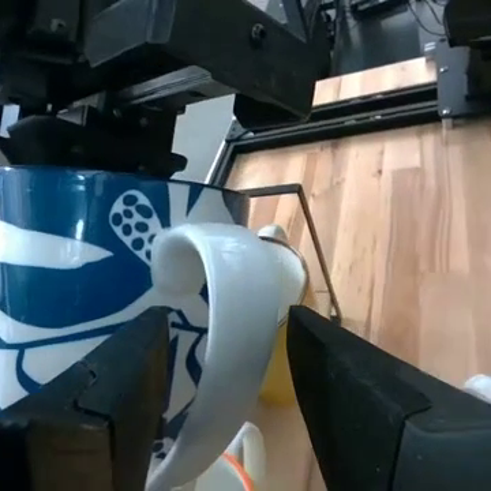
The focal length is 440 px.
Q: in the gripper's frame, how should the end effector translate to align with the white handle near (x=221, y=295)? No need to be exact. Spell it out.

four millimetres left, then fourteen millimetres up

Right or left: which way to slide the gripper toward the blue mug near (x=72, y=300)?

left

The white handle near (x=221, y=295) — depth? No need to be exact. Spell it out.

ninety-four millimetres

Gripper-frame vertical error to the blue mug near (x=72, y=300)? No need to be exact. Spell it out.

nine millimetres up

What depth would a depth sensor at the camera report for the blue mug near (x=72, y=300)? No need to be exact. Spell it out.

one hundred three millimetres

